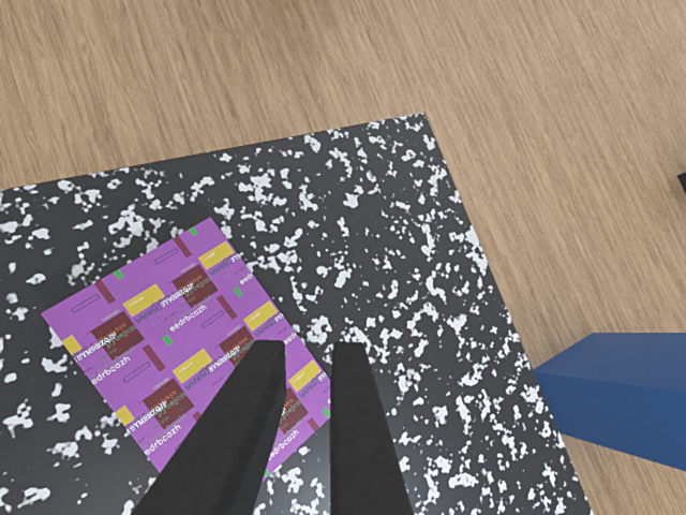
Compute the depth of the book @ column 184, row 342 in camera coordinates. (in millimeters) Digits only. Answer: 235
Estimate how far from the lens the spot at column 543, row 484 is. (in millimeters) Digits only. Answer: 322
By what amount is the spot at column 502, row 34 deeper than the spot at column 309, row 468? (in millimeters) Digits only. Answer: 1354
